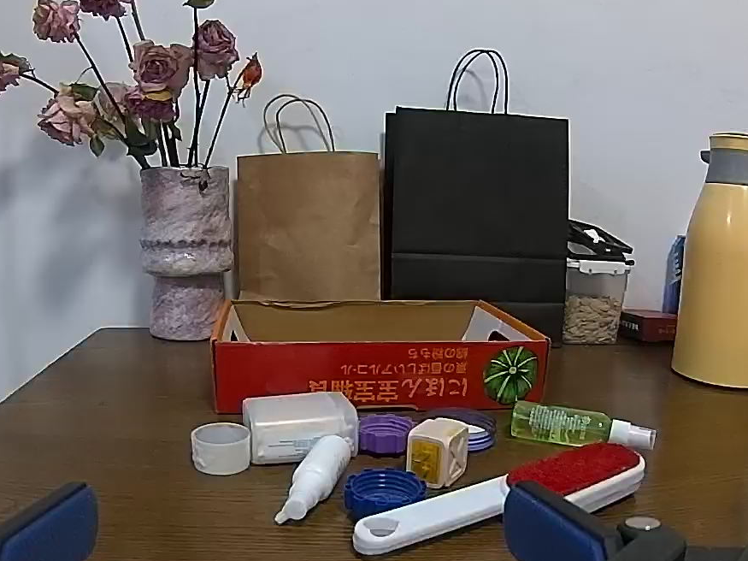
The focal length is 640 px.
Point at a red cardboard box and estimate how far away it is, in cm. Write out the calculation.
Pixel: (422, 355)
Opposite edges: (213, 357), (547, 357)
Size in pixels = 547 − 213 = 334 px
Real size ≈ 32.1 cm
Distance from the camera = focal length × real size / size in pixels = 640 × 32.1 / 334 = 61.5 cm
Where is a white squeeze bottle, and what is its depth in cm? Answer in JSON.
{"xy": [317, 475], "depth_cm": 41.4}
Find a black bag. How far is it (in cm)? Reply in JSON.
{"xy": [474, 189], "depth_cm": 82.6}
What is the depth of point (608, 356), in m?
0.811
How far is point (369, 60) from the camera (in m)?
0.893
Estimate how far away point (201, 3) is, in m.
0.638
